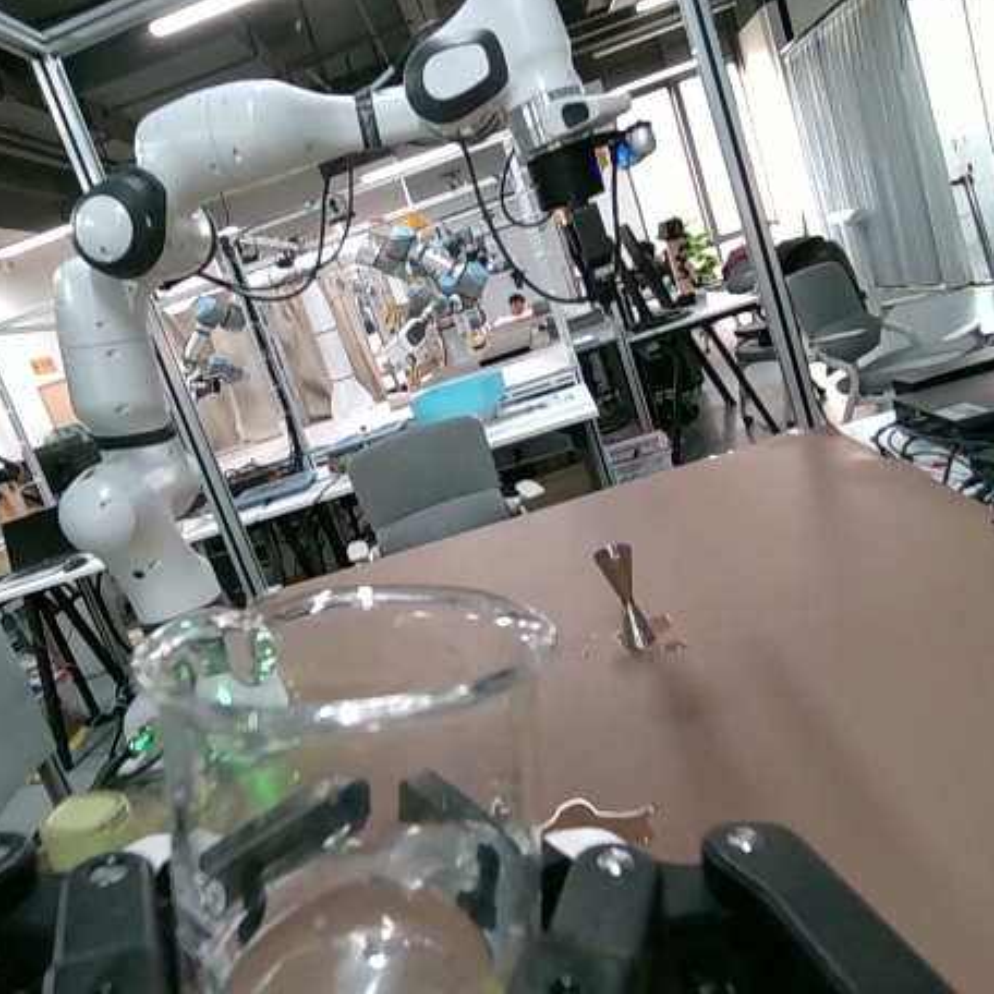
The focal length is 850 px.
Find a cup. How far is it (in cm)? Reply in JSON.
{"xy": [347, 731], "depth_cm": 9.1}
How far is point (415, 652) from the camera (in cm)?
13.2
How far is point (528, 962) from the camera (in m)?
0.09
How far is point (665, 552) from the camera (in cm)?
125.2
